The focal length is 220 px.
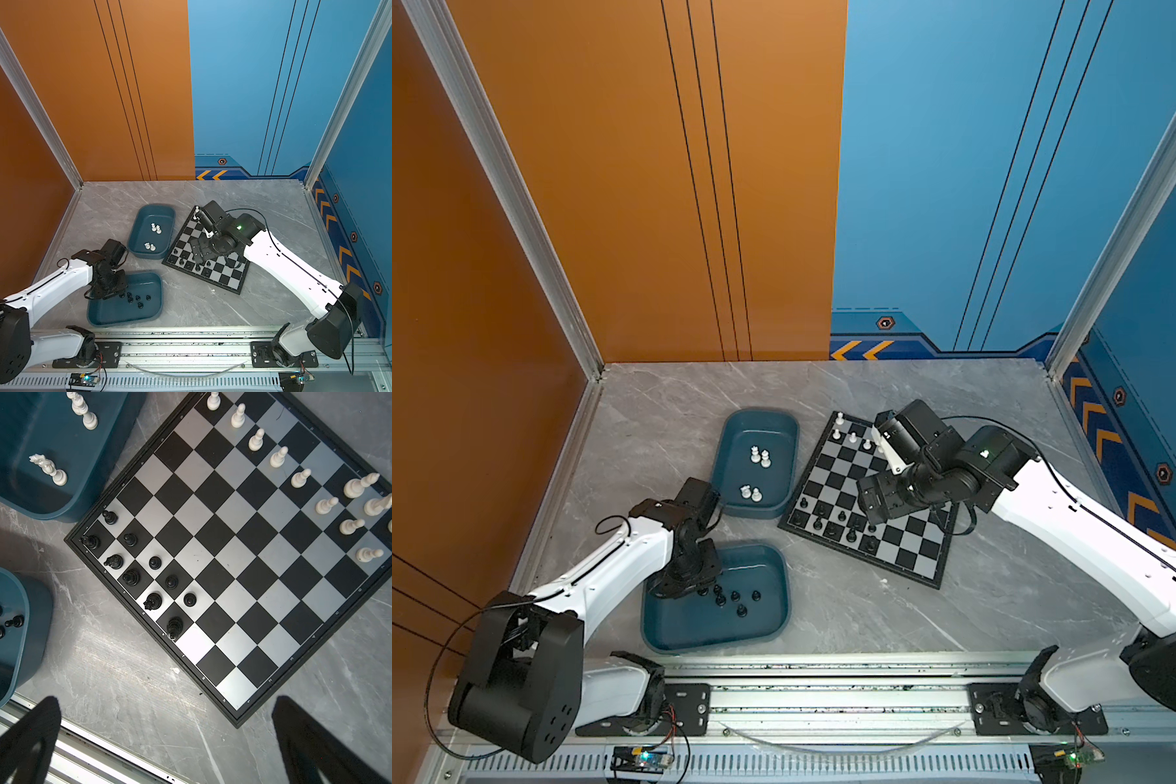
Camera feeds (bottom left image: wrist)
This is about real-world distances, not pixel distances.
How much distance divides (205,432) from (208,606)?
20.4cm

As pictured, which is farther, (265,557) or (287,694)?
(287,694)

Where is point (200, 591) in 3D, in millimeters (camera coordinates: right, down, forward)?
(3, 3, 278)

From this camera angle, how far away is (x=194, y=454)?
27.4 cm

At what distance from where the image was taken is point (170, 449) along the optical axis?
0.273 metres

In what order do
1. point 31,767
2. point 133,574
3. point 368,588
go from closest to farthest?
1. point 31,767
2. point 133,574
3. point 368,588

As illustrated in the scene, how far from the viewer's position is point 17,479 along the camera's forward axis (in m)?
0.280

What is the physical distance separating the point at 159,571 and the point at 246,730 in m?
0.226

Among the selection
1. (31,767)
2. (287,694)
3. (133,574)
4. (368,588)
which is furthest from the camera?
(287,694)

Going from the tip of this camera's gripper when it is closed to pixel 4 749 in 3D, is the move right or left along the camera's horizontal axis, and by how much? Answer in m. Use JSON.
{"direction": "left", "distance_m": 0.043}

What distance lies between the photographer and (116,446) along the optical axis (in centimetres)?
26.1

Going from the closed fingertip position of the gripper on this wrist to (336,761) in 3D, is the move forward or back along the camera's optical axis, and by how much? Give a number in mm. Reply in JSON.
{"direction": "back", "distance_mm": 26}

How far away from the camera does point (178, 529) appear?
27.5 cm

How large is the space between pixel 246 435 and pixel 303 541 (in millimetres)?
140

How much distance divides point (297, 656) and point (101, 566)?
264mm

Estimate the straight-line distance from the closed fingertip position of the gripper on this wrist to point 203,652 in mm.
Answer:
189

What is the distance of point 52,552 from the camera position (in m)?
0.290

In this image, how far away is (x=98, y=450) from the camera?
0.225 metres

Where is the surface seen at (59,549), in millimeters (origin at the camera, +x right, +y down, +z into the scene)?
(-197, -52, 290)

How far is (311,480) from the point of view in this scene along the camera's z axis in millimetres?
281

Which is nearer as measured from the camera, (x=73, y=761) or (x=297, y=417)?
(x=297, y=417)

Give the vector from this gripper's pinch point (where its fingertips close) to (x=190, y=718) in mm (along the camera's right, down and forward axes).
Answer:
(4, 117, 208)

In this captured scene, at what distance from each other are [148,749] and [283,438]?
41.6 centimetres

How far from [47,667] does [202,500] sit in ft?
1.005

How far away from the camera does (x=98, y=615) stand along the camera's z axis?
0.967 feet

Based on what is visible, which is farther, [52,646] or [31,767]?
[52,646]

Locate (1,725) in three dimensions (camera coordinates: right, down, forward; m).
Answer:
(-0.292, 0.194, 0.297)
